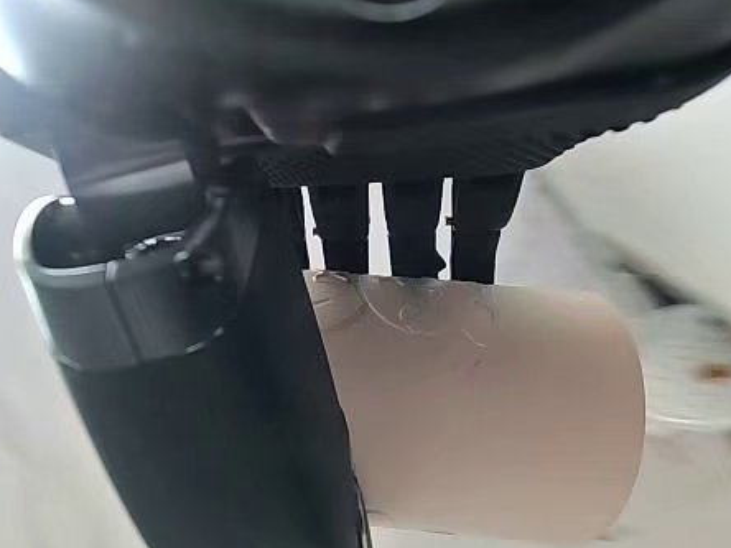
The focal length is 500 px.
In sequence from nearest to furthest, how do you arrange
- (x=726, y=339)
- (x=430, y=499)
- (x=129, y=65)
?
(x=129, y=65), (x=430, y=499), (x=726, y=339)

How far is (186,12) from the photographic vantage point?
0.05 meters

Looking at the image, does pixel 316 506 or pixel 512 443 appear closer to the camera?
pixel 316 506

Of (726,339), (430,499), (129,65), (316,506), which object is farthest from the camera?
(726,339)

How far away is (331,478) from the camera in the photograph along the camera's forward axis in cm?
7.7

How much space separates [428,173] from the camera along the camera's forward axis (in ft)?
0.24

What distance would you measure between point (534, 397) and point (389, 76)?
0.09 metres

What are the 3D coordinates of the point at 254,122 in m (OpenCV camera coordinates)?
(-0.012, -0.016, 0.054)

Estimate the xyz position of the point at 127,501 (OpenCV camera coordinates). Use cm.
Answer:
(-3.4, 3.3, 6.7)

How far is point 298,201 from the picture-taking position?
80mm

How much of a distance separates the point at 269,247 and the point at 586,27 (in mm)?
41

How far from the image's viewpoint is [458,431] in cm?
11.2

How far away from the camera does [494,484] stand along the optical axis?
0.12 meters

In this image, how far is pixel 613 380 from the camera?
0.404ft

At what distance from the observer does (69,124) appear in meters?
0.05

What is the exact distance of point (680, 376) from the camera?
46.0 centimetres

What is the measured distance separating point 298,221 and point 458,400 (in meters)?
0.06

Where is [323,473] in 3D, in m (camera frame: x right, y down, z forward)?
(-0.007, 0.031, 0.075)

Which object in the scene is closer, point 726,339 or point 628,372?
point 628,372

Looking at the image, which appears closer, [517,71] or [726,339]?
[517,71]

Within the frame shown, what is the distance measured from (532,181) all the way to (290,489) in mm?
675

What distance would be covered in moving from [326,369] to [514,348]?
5.9 cm

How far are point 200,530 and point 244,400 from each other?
0.03 meters
